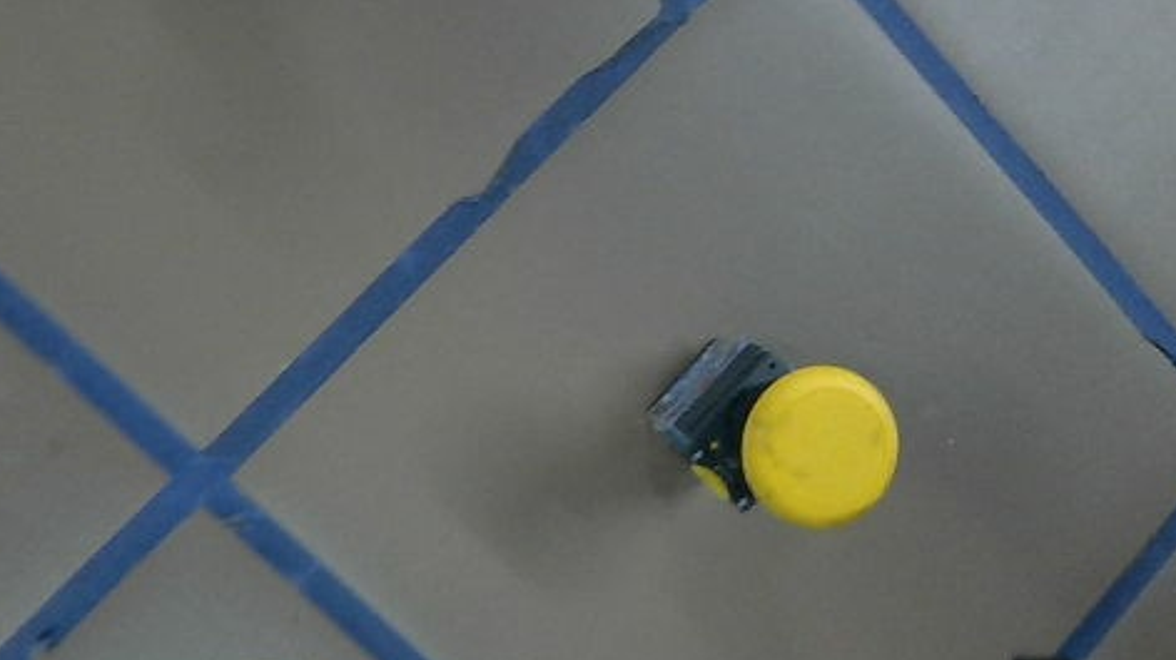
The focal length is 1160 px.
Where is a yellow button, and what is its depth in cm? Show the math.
Pixel: (820, 442)
Opposite edges: (820, 367), (820, 526)
Span in pixels = 526 - 367 = 159 px
True span ≈ 3.7 cm
Depth = focal length * true span / span in pixels = 1160 * 3.7 / 159 = 27.0 cm
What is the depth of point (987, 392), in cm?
36.6
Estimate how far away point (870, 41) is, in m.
0.35
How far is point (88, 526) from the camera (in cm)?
30.4
